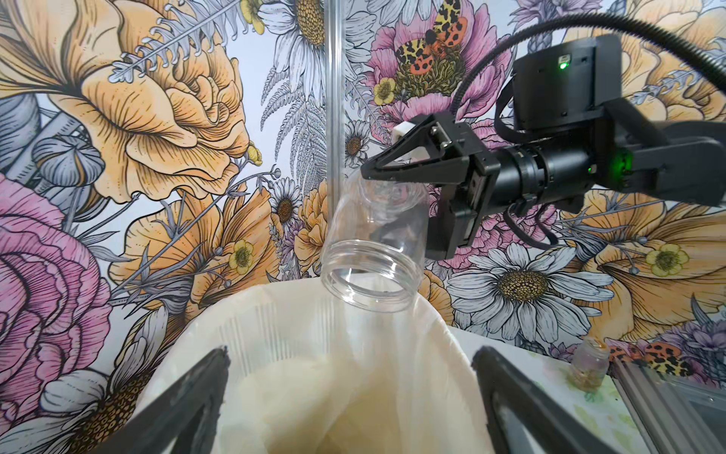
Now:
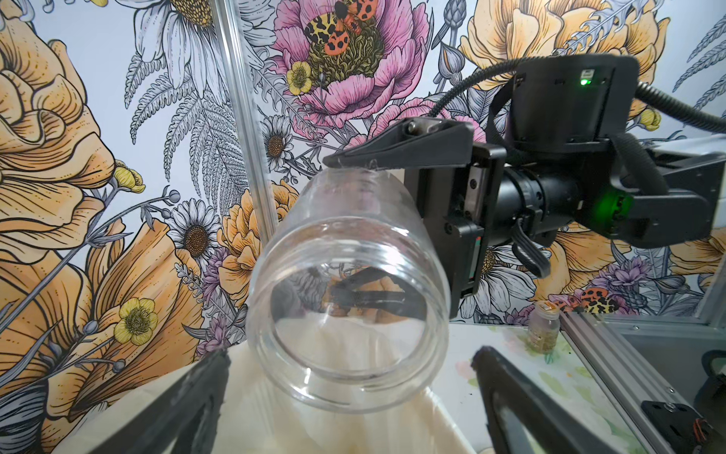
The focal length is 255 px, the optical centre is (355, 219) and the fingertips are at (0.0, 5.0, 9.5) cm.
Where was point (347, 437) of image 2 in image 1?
[381, 367]
